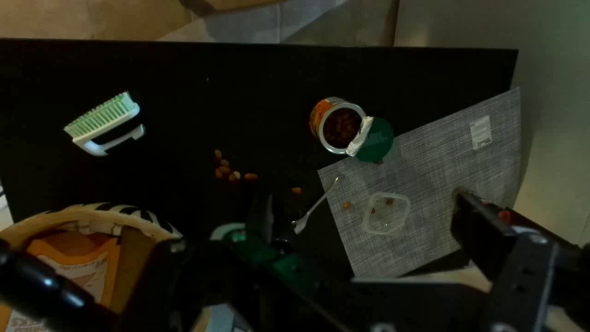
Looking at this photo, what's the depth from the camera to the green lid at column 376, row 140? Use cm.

62.4 centimetres

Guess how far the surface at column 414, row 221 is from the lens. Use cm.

73.6 centimetres

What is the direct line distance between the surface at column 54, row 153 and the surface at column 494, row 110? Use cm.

78.8 centimetres

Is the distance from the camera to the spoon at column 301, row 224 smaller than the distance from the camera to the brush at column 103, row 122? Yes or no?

no

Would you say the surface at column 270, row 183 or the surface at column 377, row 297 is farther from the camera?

the surface at column 270, row 183

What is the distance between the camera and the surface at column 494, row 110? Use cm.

67.5 centimetres

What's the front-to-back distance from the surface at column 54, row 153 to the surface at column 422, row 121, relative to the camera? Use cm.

12.6 centimetres

